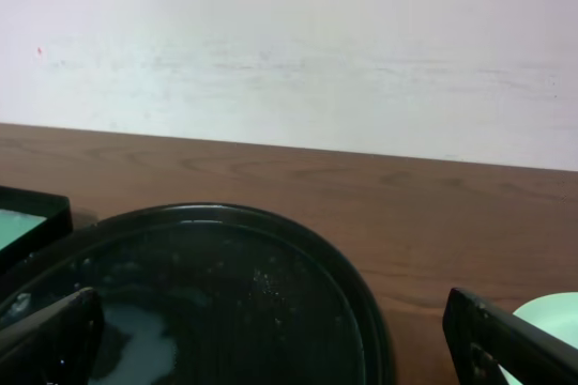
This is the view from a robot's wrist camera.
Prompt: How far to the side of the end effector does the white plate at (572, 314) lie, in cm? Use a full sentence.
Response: Centering the tool tip on the white plate at (572, 314) calls for a sideways translation of 24.2 centimetres right.

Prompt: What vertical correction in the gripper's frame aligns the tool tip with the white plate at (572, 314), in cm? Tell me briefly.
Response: Move the gripper 13.3 centimetres down.

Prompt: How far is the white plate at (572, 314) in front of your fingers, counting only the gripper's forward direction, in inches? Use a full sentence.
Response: The along-axis distance from the fingertips to the white plate at (572, 314) works out to 5.5 inches.

